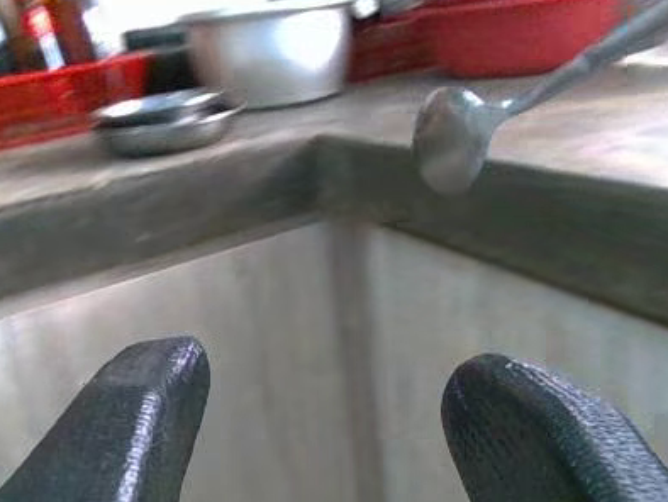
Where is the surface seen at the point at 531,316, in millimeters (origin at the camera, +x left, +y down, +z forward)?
(-149, 50, 534)

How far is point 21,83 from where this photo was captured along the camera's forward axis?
83.1cm

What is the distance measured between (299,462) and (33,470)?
0.747 meters

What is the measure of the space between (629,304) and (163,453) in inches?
16.29

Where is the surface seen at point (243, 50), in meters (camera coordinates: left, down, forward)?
(0.112, -0.242, 0.845)

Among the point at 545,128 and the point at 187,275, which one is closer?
the point at 545,128

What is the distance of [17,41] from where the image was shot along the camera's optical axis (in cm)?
87.4

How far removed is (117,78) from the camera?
0.897m

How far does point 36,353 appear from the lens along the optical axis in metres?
0.584

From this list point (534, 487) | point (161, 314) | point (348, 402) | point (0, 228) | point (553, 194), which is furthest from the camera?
point (348, 402)

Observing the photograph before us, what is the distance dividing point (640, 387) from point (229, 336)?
0.379 m

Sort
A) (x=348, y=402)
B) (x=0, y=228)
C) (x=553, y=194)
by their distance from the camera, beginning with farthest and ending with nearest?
(x=348, y=402) → (x=0, y=228) → (x=553, y=194)

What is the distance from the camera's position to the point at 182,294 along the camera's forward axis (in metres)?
0.646

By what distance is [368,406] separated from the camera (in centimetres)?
80.5

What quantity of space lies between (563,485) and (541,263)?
428 millimetres

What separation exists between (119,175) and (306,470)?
15.93 inches

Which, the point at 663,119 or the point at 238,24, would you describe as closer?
the point at 663,119

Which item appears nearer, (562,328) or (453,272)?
(562,328)

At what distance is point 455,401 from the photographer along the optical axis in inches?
4.10

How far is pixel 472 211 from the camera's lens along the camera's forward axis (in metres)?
0.525

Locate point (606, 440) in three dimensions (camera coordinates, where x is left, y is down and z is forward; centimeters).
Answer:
(-2.8, 2.0, 7.2)

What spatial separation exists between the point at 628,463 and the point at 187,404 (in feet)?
0.171

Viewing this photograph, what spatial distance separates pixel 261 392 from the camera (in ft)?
2.375
